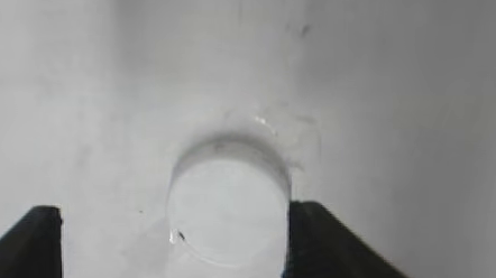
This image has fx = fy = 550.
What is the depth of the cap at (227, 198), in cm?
17.7
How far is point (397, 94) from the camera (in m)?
0.154
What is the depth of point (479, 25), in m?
0.143
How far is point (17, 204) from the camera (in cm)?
18.7
